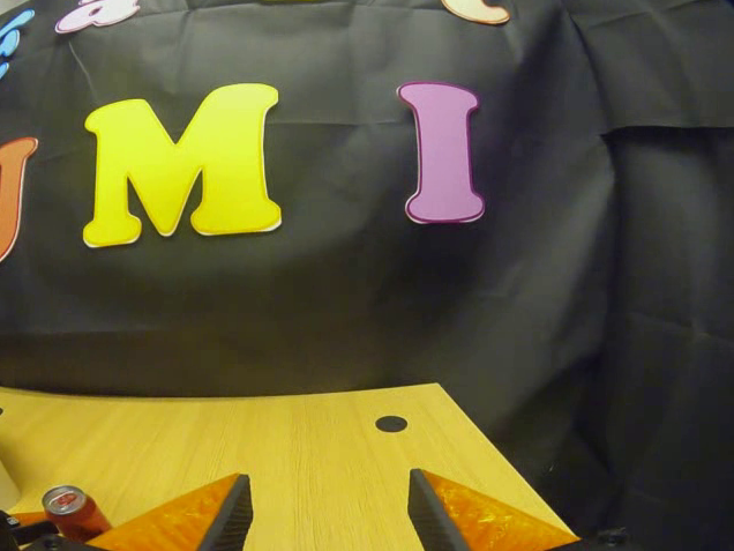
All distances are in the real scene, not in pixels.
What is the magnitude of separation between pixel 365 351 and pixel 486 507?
0.625 meters

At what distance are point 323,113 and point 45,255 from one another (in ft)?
2.008

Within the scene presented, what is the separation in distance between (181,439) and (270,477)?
0.645 ft

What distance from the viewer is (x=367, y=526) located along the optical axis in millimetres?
361

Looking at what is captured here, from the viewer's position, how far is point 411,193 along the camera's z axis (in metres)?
0.662

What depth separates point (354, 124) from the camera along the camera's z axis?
628 millimetres

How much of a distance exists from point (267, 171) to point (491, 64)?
555 mm

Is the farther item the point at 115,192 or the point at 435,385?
the point at 435,385

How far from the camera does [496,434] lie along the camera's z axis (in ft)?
2.686

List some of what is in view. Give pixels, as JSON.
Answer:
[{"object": "can", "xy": [73, 512]}]

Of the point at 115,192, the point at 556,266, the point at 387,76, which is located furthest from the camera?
the point at 556,266

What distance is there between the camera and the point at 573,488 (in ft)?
2.541

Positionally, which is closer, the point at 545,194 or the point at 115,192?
the point at 115,192

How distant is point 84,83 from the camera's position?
49.4cm

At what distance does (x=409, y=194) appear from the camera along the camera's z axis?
0.662m

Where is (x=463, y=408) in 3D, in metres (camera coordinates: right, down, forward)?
(0.232, 0.345, 0.791)

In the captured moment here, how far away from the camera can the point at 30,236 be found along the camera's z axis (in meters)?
0.493

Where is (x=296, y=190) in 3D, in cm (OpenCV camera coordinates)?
(-12.0, -17.0, 61.7)
